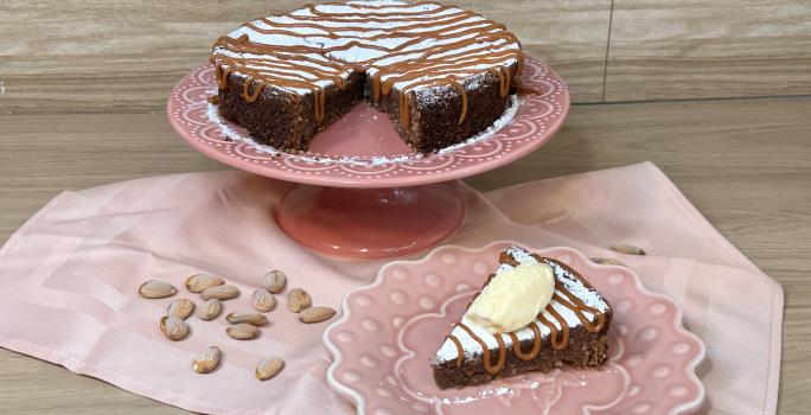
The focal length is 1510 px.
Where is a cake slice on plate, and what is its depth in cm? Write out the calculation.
Pixel: (524, 325)
Edge pixels: (432, 363), (600, 297)
Apparent size = √((600 − 432)² + (363 − 297)²) = 180 px
Physical size ≈ 10.8 cm
Depth = focal length × physical size / apparent size = 1510 × 10.8 / 180 = 90.6 cm
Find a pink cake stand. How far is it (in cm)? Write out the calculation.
Pixel: (370, 167)
Edge pixels: (192, 146), (559, 128)
Apparent size = √((559 − 192)² + (146 − 128)²) = 367 px
Physical size ≈ 25.4 cm
Depth = focal length × physical size / apparent size = 1510 × 25.4 / 367 = 104.5 cm
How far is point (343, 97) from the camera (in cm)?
105.2
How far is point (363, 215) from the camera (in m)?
1.064
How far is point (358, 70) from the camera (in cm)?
105.2
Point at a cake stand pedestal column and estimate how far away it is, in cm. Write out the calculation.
Pixel: (370, 219)
Edge pixels: (278, 222), (463, 217)
Apparent size = √((463 − 278)² + (222 − 217)²) = 185 px
Physical size ≈ 13.1 cm
Depth = focal length × physical size / apparent size = 1510 × 13.1 / 185 = 106.9 cm
